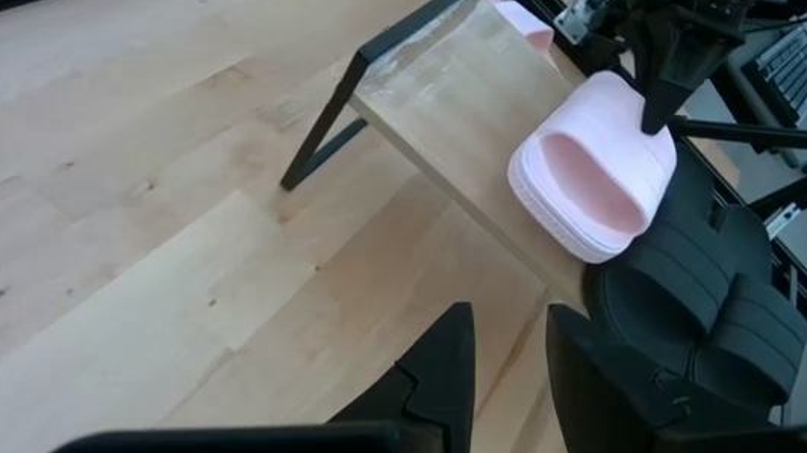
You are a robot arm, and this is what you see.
For the fingers to line up with the pink slide near <591, 168>, the hand should shift 7 centimeters to the right.
The fingertips would come level with the pink slide near <591, 168> after a forward move of 21 centimeters.
